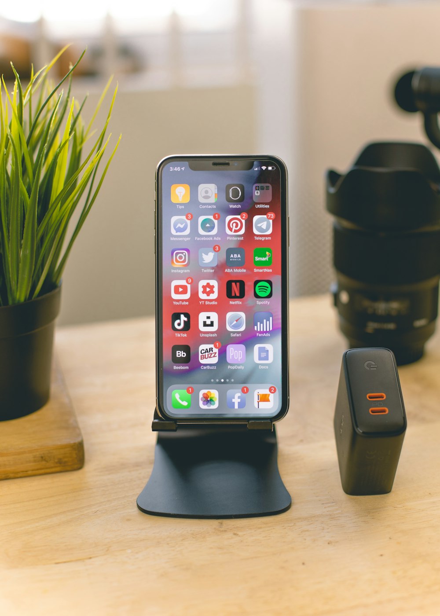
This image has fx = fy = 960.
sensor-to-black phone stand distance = 50.6 cm
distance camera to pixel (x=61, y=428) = 52.5 cm
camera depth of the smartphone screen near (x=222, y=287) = 52.0 cm
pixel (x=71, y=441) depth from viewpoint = 51.2 cm
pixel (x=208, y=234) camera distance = 51.4 cm
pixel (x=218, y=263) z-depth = 51.7 cm
